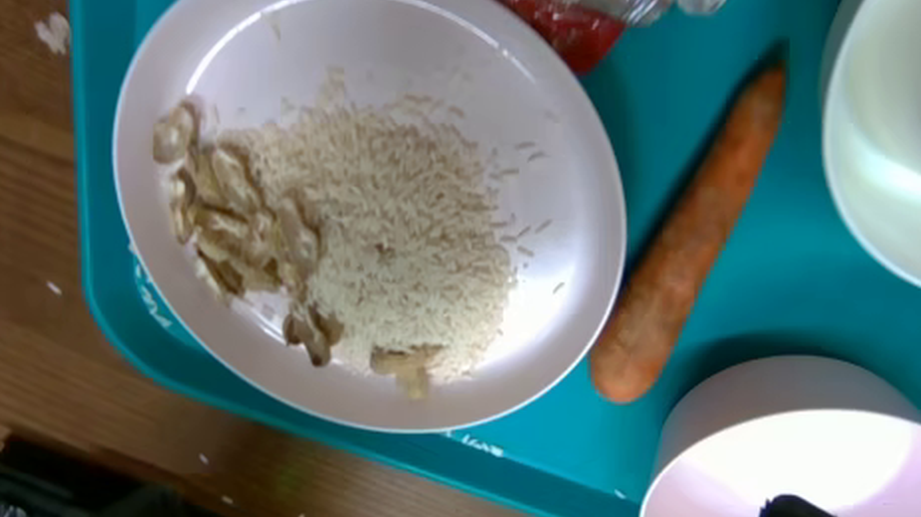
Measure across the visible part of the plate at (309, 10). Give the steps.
Real size ≈ 18.7 cm
Edge pixels: (130, 70), (609, 309)
Apparent size = √((609 - 130)² + (309 - 70)²) = 535 px
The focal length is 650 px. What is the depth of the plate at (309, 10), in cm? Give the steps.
Depth = focal length × real size / apparent size = 650 × 18.7 / 535 = 22.7 cm
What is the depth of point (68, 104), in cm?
25.1
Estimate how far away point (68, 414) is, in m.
0.350
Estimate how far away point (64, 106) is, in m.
0.252
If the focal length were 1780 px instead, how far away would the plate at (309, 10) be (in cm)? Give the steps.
Depth = focal length × real size / apparent size = 1780 × 18.7 / 535 = 62.2 cm
